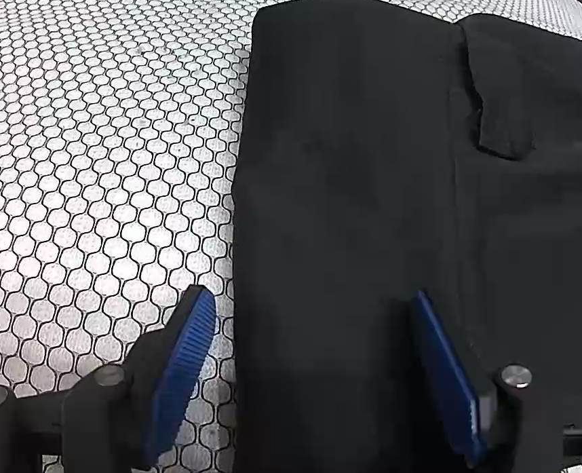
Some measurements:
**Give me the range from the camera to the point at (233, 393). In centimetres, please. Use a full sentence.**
Seen from the camera, the point at (233, 393) lies at a depth of 12.4 centimetres.

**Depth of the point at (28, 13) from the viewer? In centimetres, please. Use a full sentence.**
In this image, the depth of the point at (28, 13) is roughly 21.6 centimetres.

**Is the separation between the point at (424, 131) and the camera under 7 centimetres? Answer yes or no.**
no

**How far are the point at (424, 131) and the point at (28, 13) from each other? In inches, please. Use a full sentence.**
The point at (28, 13) lies at a distance from the point at (424, 131) of about 10.4 inches.

